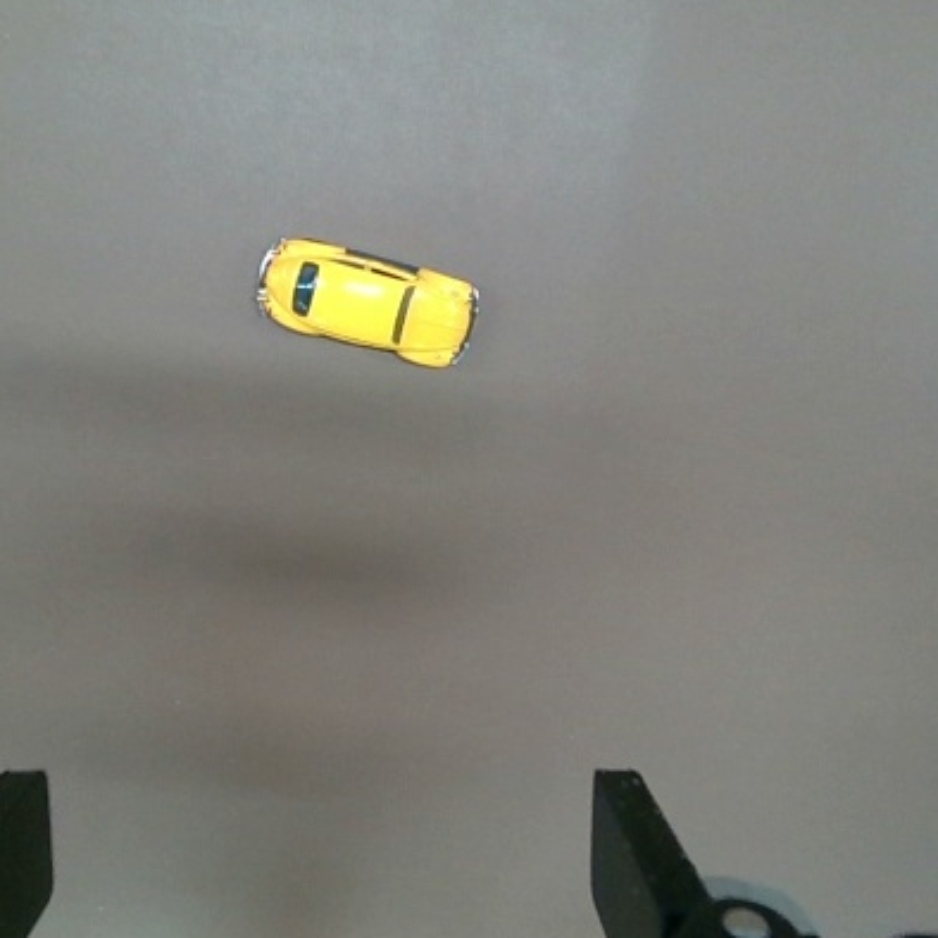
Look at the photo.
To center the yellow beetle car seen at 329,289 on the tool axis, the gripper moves 1.5 centimetres left and 11.1 centimetres up.
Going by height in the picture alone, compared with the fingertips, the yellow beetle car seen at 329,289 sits higher.
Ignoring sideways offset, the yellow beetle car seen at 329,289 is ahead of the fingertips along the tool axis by 29.8 centimetres.
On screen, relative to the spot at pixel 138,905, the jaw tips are higher.
